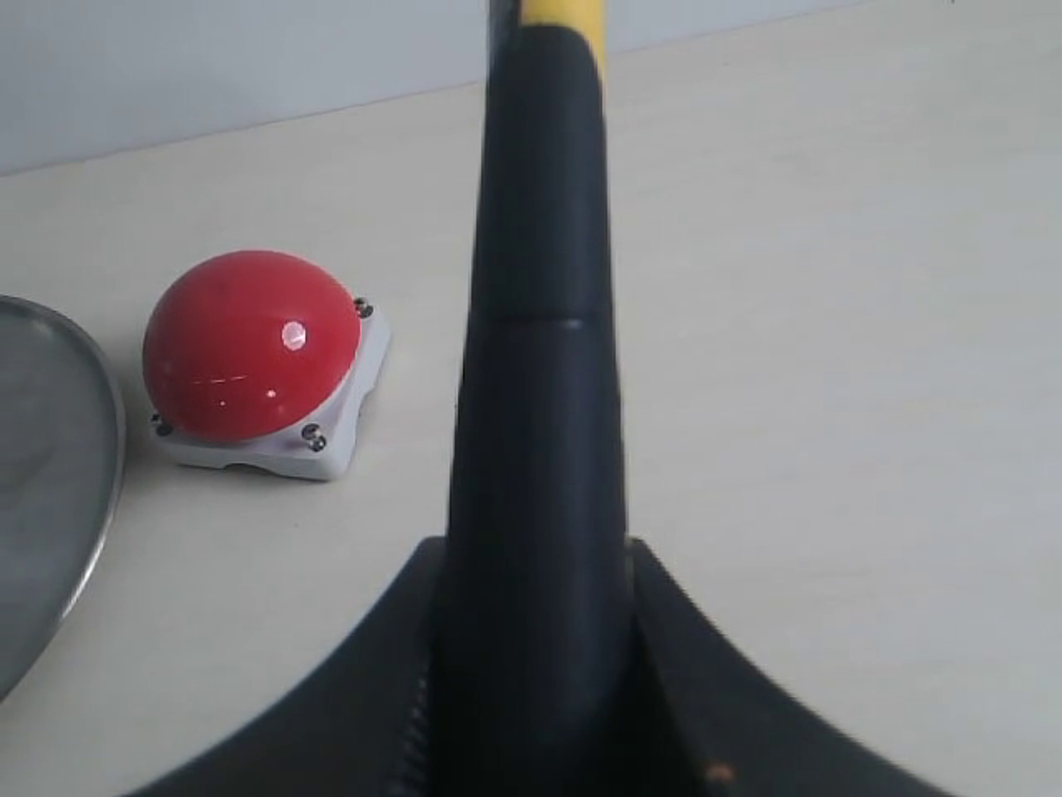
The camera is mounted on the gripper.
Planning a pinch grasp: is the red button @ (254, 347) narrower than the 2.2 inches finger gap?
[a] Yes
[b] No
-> b
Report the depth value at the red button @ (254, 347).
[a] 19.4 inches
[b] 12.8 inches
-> b
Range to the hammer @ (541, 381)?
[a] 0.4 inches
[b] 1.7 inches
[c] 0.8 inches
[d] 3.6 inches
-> d
